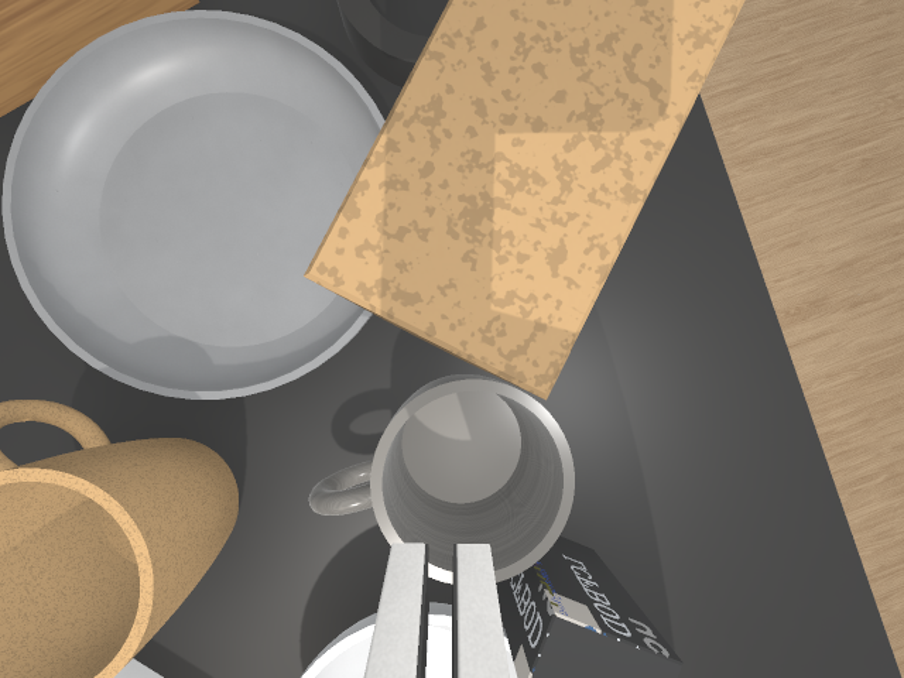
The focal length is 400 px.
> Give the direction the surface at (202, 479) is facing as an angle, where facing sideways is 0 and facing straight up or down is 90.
6°
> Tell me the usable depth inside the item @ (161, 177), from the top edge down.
25 millimeters
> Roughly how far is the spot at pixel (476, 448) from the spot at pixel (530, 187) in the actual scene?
194 millimeters
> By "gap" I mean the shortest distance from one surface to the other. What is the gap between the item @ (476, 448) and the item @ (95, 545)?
47 millimeters
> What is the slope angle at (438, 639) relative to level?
0°
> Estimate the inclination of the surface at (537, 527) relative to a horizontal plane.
90°
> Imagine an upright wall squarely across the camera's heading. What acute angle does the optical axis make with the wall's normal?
87°
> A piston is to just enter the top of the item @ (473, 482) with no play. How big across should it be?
75 millimeters
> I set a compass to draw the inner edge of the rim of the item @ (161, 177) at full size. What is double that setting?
189 millimeters
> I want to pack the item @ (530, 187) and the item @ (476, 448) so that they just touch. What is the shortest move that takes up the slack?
6 millimeters
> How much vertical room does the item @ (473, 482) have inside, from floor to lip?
66 millimeters
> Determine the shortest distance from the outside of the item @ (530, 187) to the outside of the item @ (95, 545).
117 millimeters
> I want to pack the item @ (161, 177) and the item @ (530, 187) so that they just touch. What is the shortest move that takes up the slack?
14 millimeters
